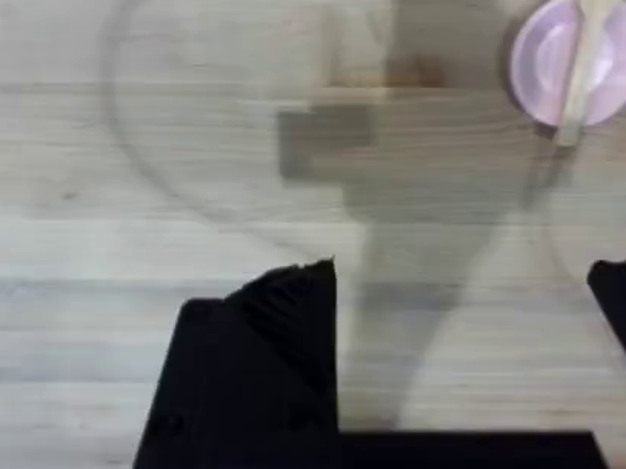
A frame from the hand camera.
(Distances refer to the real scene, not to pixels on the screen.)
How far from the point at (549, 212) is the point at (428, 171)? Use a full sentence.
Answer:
The direct distance between the point at (428, 171) and the point at (549, 212) works out to 0.089 m.
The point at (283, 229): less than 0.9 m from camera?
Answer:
yes
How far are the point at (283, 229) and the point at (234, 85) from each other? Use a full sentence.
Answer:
The segment joining the point at (283, 229) and the point at (234, 85) has a length of 0.101 m.
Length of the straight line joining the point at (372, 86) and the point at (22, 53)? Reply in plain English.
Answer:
Straight-line distance, the point at (372, 86) to the point at (22, 53): 0.216 m.
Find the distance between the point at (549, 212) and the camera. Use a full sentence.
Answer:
The camera is separated from the point at (549, 212) by 0.374 m.
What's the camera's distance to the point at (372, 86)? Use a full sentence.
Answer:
From where the picture was taken, the point at (372, 86) is about 0.348 m away.
